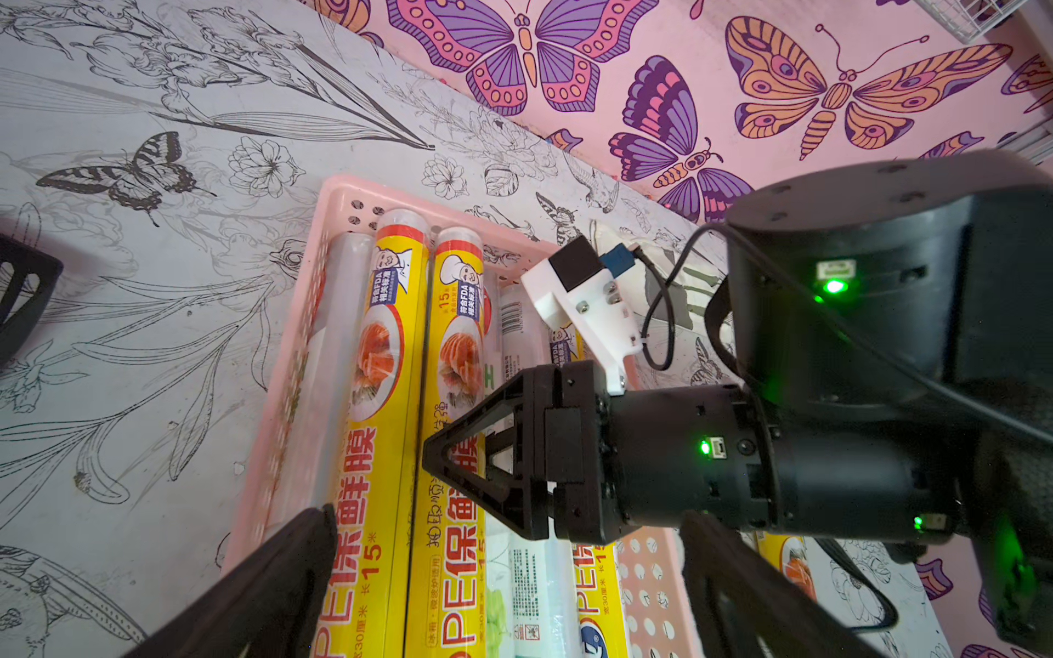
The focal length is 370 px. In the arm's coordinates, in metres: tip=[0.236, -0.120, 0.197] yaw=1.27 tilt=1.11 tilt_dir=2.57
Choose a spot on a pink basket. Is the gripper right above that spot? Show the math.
Pink basket: at (352, 199)
Spot straight below the gripper: (371, 557)
Offset right in the picture: about -0.064 m
Offset up in the picture: about 0.201 m
Picture right, in the arm's axes = (cos(yaw), sin(yaw)) = (cos(1.27), sin(1.27)) = (0.296, 0.955)
Picture up, in the arm's axes = (-sin(yaw), cos(yaw)) = (-0.955, 0.296)
Move = offset right * picture right + offset up * picture up = -0.064 * (0.296, 0.955) + 0.201 * (-0.955, 0.296) = (-0.211, -0.002) m
New position = tip + move = (0.236, -0.120) + (-0.211, -0.002) = (0.025, -0.122) m
Length of the move = sqrt((-0.211)^2 + (-0.002)^2) = 0.211 m
Lined up (within 0.02 m)? 0.211 >= 0.02, so no
